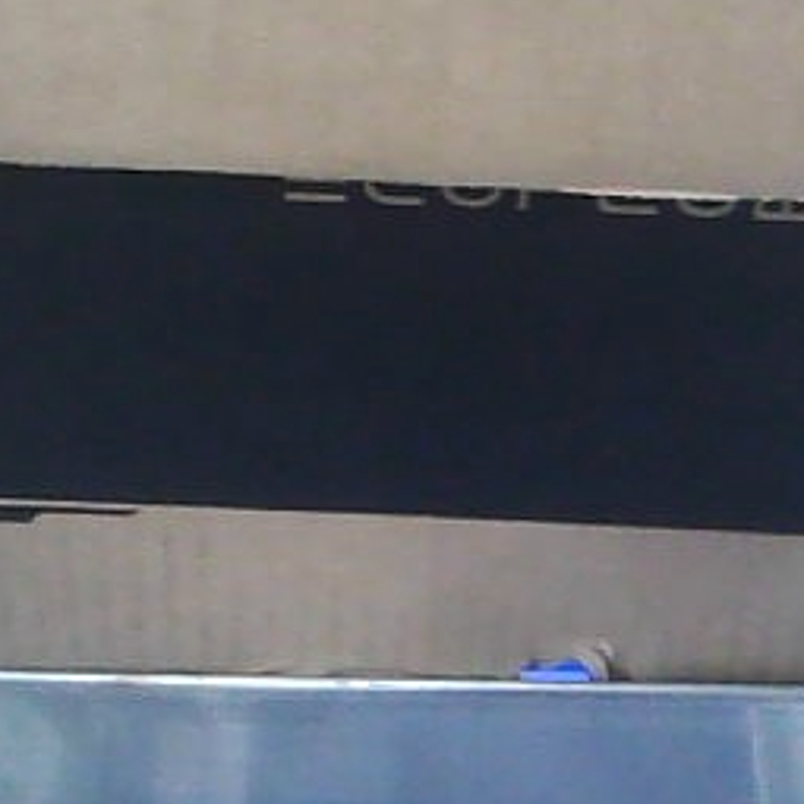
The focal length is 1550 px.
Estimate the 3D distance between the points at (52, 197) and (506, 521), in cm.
9.9
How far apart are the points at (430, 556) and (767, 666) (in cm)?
7.0
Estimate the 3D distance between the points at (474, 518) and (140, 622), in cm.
6.7
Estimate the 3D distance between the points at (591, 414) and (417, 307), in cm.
3.6
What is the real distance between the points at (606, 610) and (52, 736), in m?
0.112
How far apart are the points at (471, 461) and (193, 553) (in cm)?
5.4
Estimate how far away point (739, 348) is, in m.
0.257
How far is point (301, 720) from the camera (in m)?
0.300
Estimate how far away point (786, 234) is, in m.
0.246
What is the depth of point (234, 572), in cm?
28.5
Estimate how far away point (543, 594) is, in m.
0.285
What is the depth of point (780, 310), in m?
0.253
